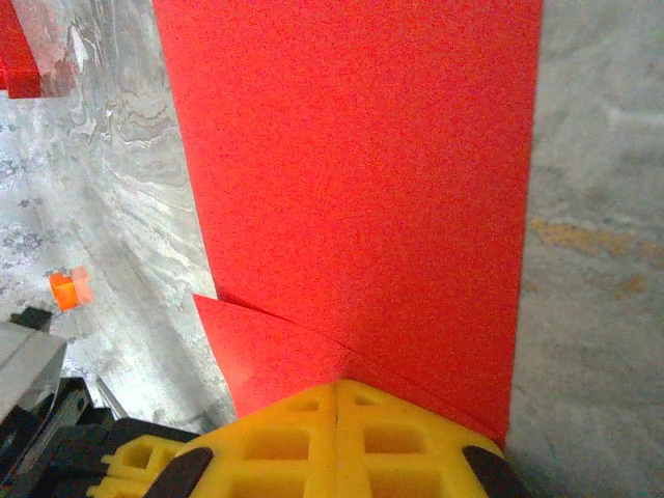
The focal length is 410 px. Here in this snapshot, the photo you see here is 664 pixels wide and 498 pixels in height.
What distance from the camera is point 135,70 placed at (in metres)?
0.139

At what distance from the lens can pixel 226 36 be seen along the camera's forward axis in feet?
0.290

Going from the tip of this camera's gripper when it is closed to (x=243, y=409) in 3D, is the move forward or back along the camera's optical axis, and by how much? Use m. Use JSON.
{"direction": "forward", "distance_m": 0.049}

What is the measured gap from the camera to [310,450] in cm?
6.4

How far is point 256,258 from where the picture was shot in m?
0.107

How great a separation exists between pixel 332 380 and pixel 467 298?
0.046m

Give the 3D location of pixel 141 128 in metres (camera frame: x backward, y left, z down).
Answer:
(-0.150, 0.072, -0.045)

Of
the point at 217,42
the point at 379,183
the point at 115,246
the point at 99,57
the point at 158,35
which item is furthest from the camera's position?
the point at 115,246

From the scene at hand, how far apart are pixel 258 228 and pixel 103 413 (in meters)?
0.165

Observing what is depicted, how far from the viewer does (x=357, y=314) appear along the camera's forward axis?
0.083m

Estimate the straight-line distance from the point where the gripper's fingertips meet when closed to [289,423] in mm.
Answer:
24

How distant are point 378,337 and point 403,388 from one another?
1.1 cm

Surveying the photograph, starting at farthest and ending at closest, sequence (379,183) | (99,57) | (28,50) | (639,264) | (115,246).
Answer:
(28,50) > (115,246) > (99,57) > (379,183) > (639,264)

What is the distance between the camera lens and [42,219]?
1.997 ft

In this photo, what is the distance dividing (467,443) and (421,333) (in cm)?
1.9

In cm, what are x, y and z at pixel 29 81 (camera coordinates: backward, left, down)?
(-27.9, 21.2, -11.7)

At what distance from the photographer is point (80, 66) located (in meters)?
0.191

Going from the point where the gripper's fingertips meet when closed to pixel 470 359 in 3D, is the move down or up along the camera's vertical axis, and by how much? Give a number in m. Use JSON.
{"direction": "up", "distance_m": 0.018}

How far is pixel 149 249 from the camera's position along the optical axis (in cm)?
18.9

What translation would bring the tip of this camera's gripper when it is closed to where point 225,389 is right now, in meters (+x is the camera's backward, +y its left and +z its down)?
(-0.070, 0.045, 0.021)

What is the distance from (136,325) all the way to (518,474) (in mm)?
258

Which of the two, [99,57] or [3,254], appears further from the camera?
[3,254]

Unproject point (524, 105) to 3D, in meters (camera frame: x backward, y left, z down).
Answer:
(-0.048, -0.023, -0.017)

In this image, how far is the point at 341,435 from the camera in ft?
0.221

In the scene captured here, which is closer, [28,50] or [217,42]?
[217,42]
